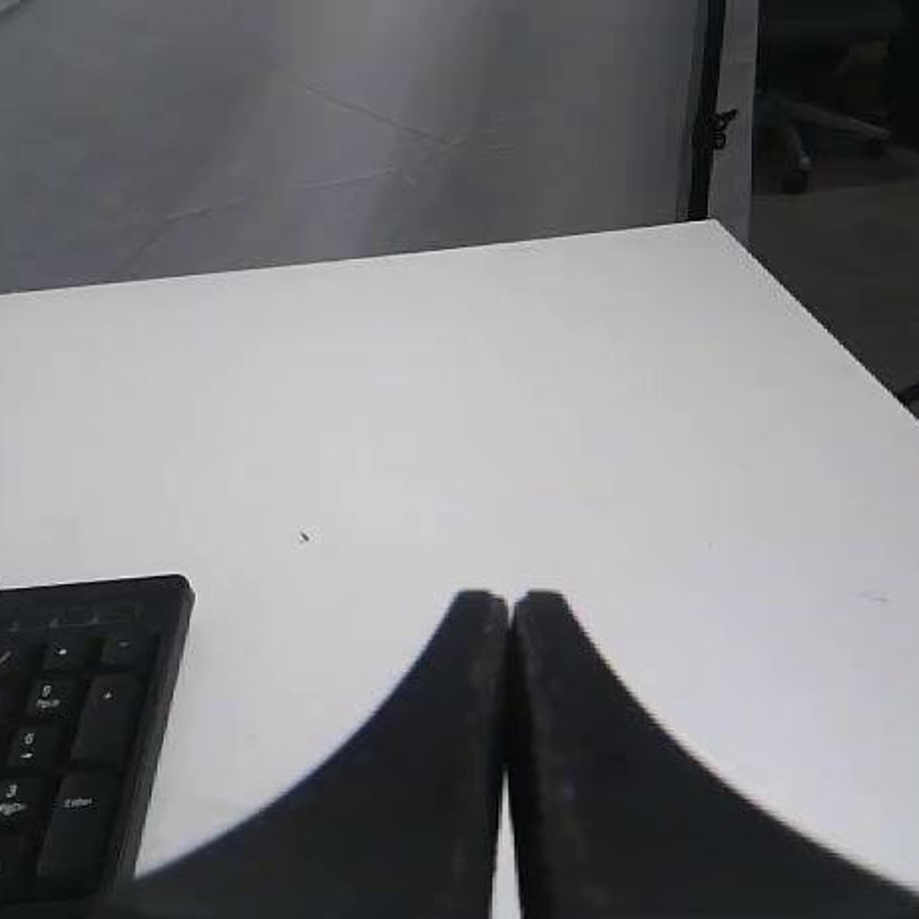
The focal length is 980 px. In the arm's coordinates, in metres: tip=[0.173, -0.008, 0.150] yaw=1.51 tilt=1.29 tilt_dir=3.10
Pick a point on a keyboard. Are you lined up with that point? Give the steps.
Keyboard: at (12, 706)
Spot straight below the gripper: below the image
Error right in the image ~ -0.155 m
Error up in the image ~ 0.122 m
Image right, in the arm's axes = (cos(yaw), sin(yaw)) = (cos(1.51), sin(1.51)) = (0.061, 0.998)
Image up, in the arm's axes = (-sin(yaw), cos(yaw)) = (-0.998, 0.061)
Move = error right * image right + error up * image up = -0.155 * (0.061, 0.998) + 0.122 * (-0.998, 0.061) = (-0.131, -0.147) m
New position = tip + move = (0.173, -0.008) + (-0.131, -0.147) = (0.042, -0.155) m
Length of the move = sqrt((-0.131)**2 + (-0.147)**2) = 0.197 m
Lined up (within 0.02 m)? 0.197 >= 0.02, so no
